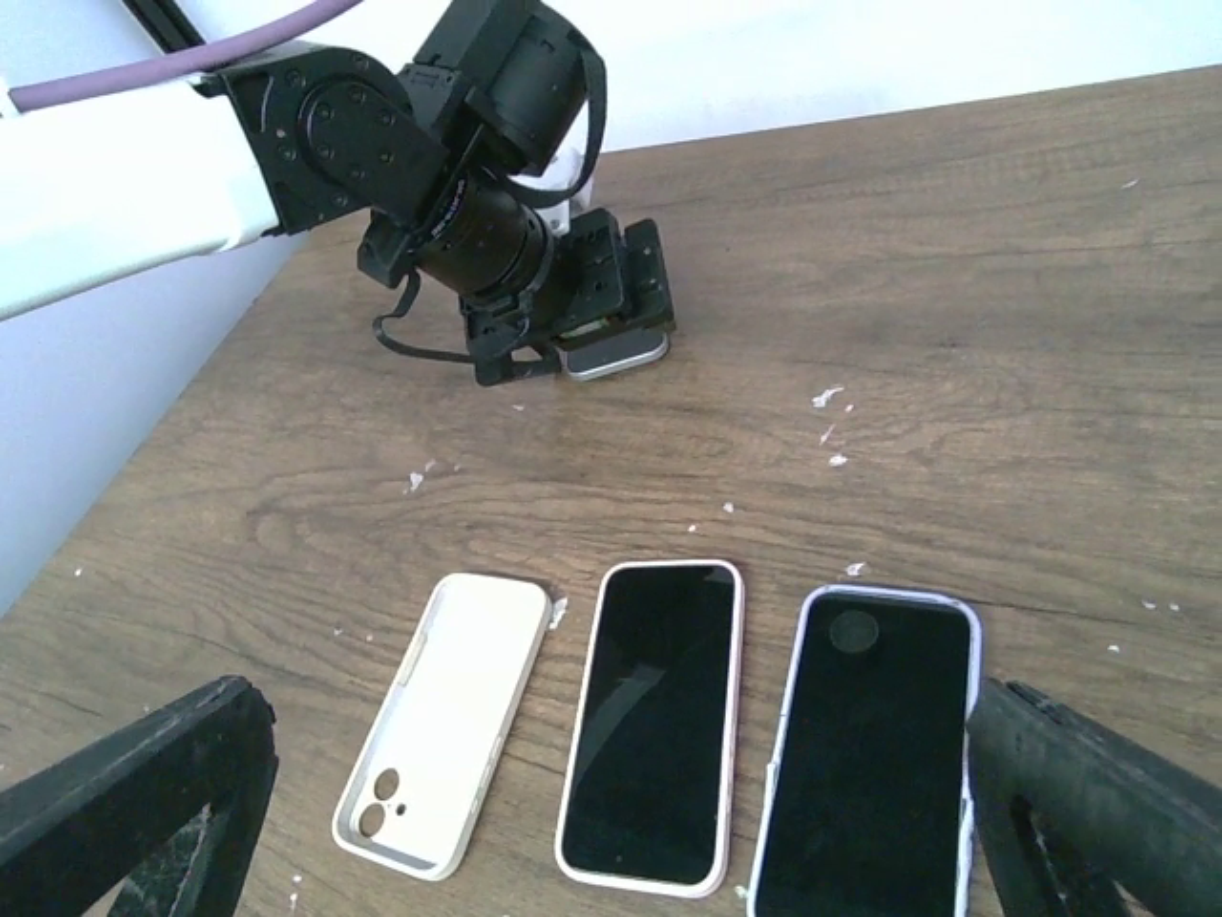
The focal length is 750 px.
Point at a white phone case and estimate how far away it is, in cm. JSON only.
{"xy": [422, 774], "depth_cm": 37.8}
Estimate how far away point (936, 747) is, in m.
0.294
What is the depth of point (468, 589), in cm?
43.7
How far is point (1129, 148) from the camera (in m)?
0.459
